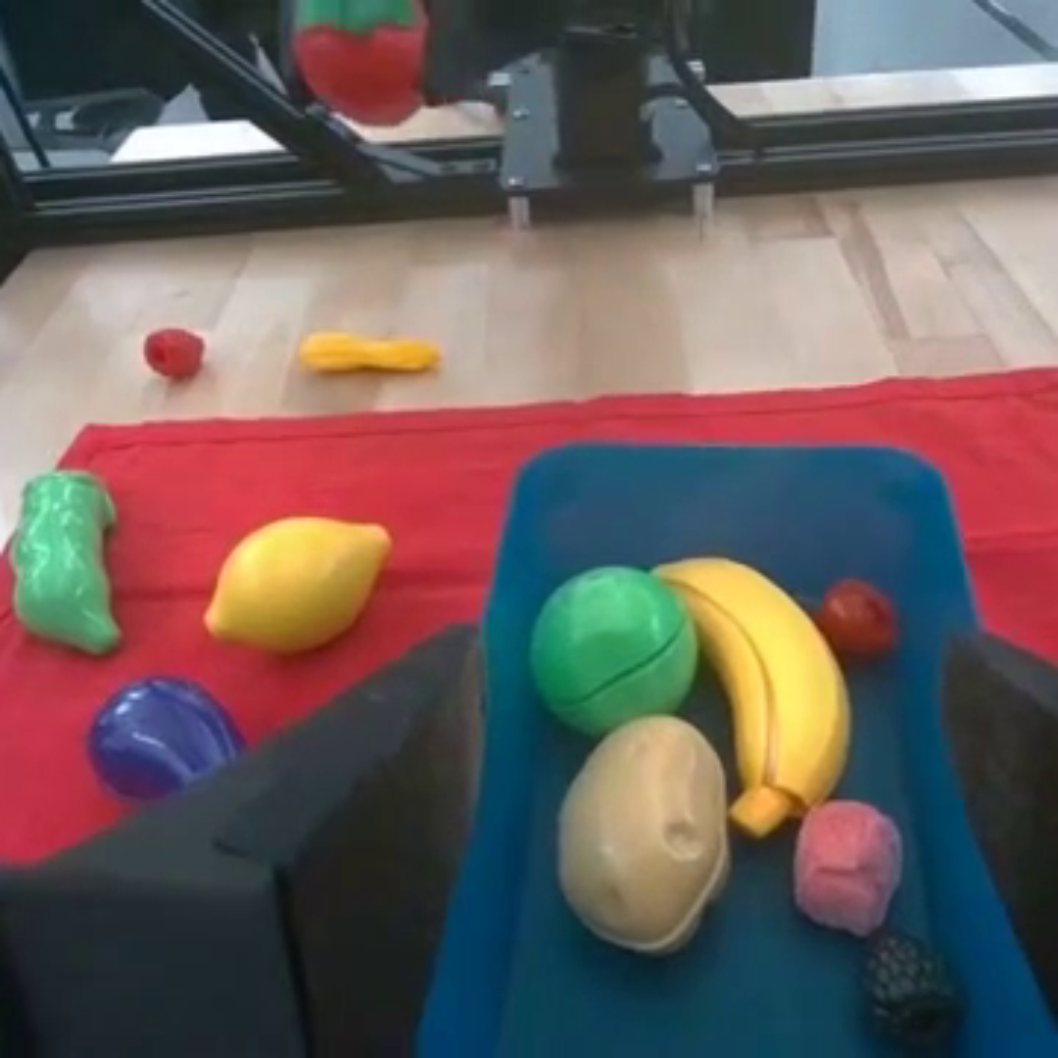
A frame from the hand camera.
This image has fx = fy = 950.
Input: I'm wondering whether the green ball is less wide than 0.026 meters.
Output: nope
